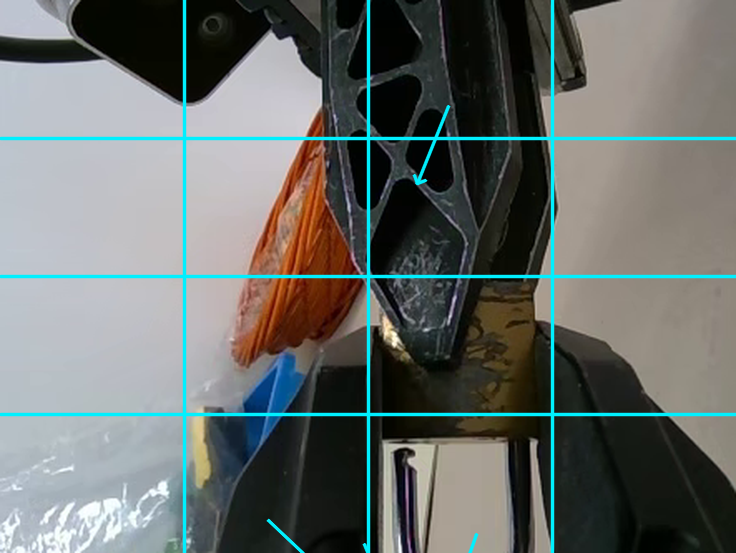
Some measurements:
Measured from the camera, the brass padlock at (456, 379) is 8.6 centimetres away.
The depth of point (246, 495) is 6.5 centimetres.
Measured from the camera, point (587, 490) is 6.7 centimetres away.
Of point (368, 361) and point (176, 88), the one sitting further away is point (176, 88).
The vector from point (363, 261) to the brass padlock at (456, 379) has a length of 2.0 centimetres.
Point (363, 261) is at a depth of 8.8 centimetres.
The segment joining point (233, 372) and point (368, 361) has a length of 60.3 centimetres.
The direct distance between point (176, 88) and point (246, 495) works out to 12.1 centimetres.
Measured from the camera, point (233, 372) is 66.1 centimetres away.
